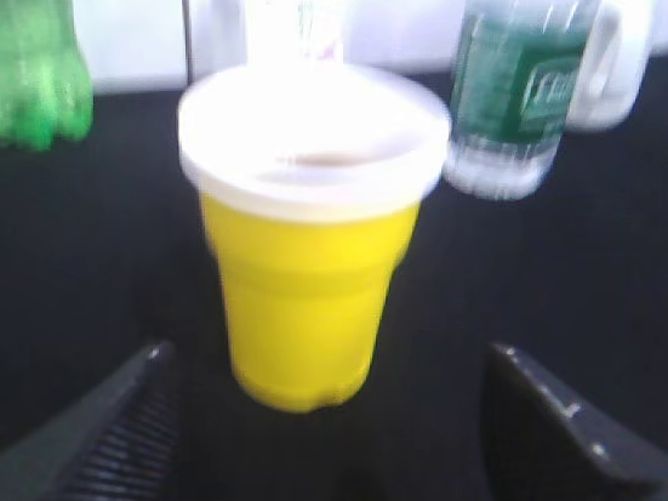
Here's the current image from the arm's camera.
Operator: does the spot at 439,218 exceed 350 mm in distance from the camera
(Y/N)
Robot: N
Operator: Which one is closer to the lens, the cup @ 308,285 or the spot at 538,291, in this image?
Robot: the cup @ 308,285
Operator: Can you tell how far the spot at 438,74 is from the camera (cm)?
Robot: roughly 41.3 cm
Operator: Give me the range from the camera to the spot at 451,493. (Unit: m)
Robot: roughly 0.153 m
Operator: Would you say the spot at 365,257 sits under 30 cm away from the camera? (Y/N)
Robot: Y
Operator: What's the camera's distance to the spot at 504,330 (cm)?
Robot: roughly 20.3 cm
